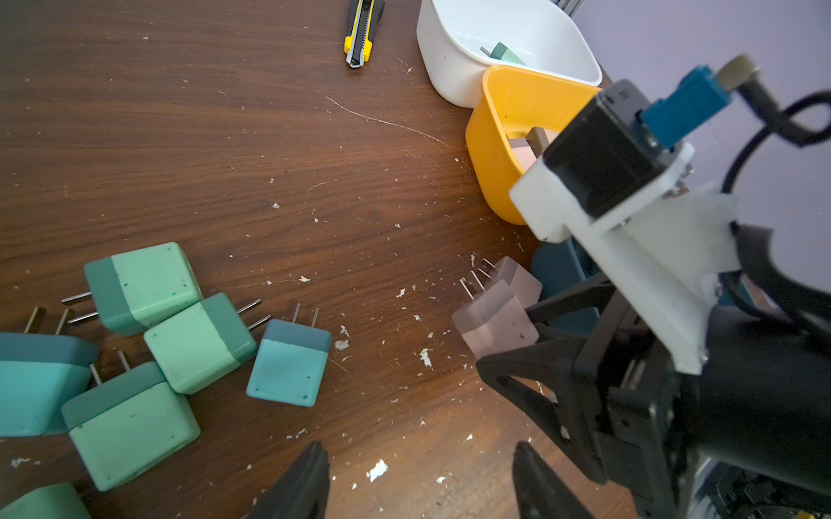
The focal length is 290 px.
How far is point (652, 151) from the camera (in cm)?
8.9
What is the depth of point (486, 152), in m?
0.30
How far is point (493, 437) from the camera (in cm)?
23.4
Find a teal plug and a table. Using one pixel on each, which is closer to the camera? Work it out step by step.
Teal plug: at (288, 364), depth ≈ 18.3 cm
Table: at (226, 135), depth ≈ 25.2 cm
Depths: 18.3 < 25.2
Closer: teal plug
